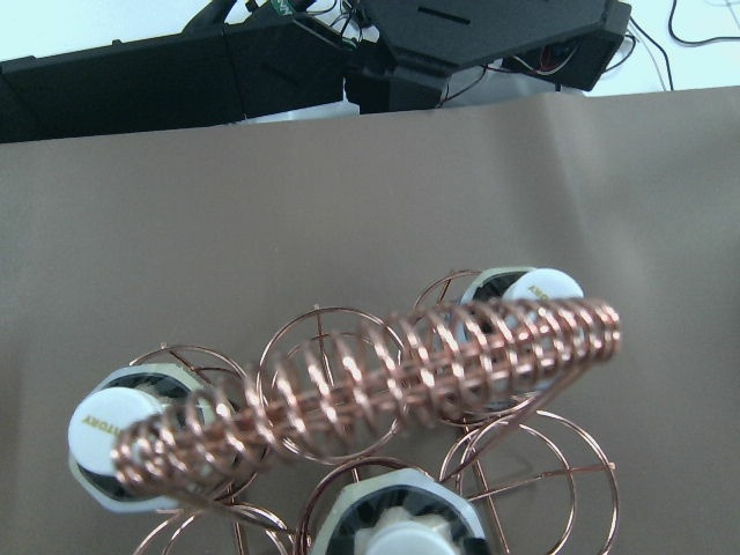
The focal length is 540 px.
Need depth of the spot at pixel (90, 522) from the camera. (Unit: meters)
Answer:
0.369 m.
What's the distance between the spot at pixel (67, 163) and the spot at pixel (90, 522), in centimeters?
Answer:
29.3 cm.
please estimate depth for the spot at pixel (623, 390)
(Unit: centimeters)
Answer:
42.1 cm.
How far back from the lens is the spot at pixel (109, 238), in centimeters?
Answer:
44.2 cm.
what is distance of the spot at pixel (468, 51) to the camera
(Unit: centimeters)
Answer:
49.4 cm.
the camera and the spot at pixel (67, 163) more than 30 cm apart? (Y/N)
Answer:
Y.
